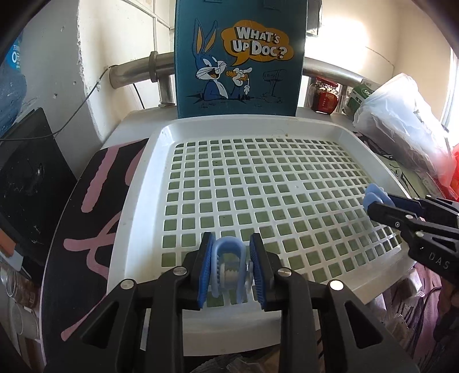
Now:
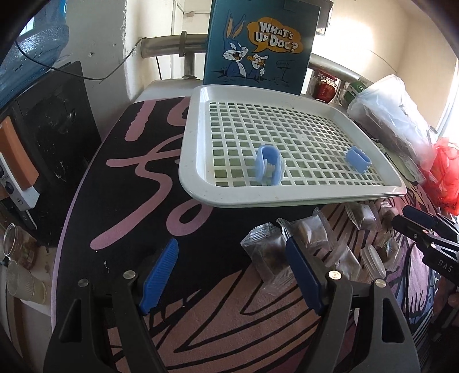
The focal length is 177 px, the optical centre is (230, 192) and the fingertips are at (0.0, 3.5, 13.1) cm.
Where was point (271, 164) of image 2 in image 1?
[232, 271]
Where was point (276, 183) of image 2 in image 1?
[238, 300]
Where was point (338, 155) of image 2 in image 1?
[346, 206]
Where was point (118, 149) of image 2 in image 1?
[74, 224]
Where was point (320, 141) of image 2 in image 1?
[323, 187]
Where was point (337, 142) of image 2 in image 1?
[345, 181]
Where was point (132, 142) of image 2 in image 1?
[88, 213]
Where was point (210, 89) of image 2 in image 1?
[176, 126]
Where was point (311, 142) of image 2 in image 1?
[309, 194]
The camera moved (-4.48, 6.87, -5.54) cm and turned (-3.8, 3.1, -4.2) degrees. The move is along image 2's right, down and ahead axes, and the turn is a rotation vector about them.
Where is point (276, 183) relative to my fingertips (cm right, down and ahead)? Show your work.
Match in image 1: (238, 300)
Lens distortion: too large to triangulate
Estimated depth ~ 14.6 cm
Right of the camera = (x - centre x) * depth / focal length = (276 - 230) * 14.6 / 177 = 3.8 cm
Down from the camera = (y - centre y) * depth / focal length = (183 - 192) * 14.6 / 177 = -0.7 cm
From the fingertips = (right, down, depth) - fingertips = (3.8, -0.7, 14.6) - (0.0, 3.5, 13.1) = (3.8, -4.2, 1.5) cm
If I closed now, would that point be between the fingertips? no
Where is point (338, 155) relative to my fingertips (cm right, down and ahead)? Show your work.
Match in image 1: (346, 206)
Lens distortion: too large to triangulate
Estimated depth ~ 22.2 cm
Right of the camera ~ 16.0 cm
Down from the camera ~ -5.6 cm
From the fingertips = (right, down, depth) - fingertips = (16.0, -5.6, 22.2) - (0.0, 3.5, 13.1) = (16.0, -9.1, 9.1) cm
If I closed now, would that point be between the fingertips? no
